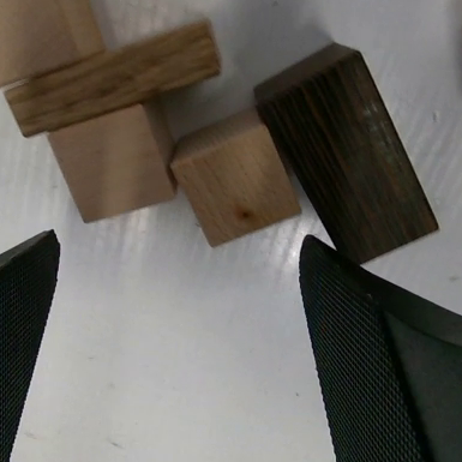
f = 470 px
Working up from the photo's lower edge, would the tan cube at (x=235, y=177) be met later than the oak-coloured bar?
no
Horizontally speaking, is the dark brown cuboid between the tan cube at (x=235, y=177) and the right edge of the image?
yes
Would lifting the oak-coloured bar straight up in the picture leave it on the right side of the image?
no
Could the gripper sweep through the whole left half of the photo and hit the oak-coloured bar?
yes
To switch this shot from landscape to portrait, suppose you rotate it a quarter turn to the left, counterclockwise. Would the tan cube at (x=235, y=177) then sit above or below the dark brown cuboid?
below
